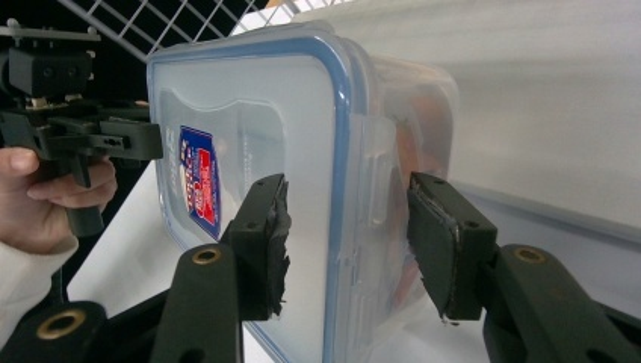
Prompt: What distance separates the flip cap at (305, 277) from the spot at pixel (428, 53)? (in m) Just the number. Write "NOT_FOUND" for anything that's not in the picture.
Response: NOT_FOUND

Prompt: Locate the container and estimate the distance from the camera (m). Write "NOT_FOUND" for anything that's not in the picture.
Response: (250, 114), 0.121 meters

